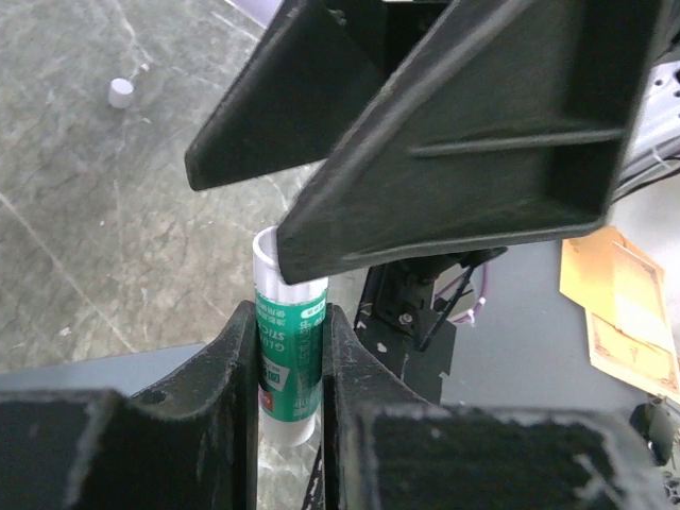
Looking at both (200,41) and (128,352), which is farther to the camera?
(200,41)

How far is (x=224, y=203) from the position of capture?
1.489 feet

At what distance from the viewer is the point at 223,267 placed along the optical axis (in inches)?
16.58

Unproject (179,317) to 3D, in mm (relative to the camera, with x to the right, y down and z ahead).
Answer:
(-135, 52, 376)

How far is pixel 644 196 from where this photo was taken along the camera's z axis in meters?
0.918

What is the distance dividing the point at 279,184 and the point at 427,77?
0.428 m

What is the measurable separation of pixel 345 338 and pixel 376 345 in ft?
1.224

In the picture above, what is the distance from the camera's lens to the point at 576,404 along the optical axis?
608 mm

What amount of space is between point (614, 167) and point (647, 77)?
0.019m

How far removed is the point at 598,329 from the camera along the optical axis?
711 mm

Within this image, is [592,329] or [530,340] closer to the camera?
[530,340]

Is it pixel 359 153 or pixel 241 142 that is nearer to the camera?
pixel 359 153

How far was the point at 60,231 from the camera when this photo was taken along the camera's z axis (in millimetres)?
354

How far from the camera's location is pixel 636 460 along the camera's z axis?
34 millimetres

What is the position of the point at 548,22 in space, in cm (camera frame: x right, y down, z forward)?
(4.4, -4.9, 9.9)

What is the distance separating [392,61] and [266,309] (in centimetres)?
10.3

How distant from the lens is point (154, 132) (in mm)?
448
